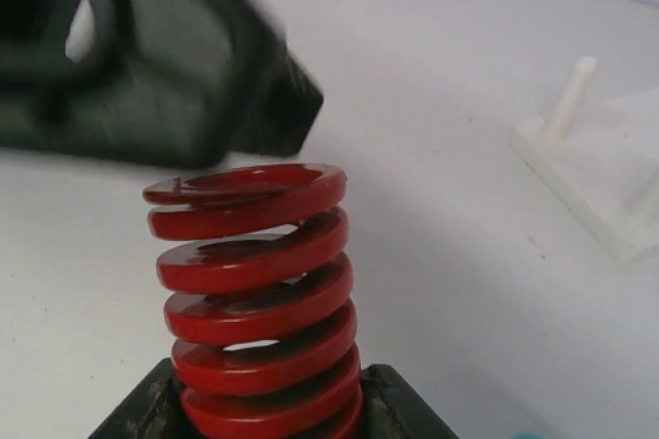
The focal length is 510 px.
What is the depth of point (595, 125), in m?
0.368
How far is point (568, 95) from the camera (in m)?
0.341
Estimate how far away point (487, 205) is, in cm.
34.0
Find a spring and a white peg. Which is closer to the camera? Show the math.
Spring: pixel (258, 309), depth ≈ 7.4 cm
White peg: pixel (560, 121), depth ≈ 35.2 cm
Depths: 7.4 < 35.2
Closer to the camera: spring
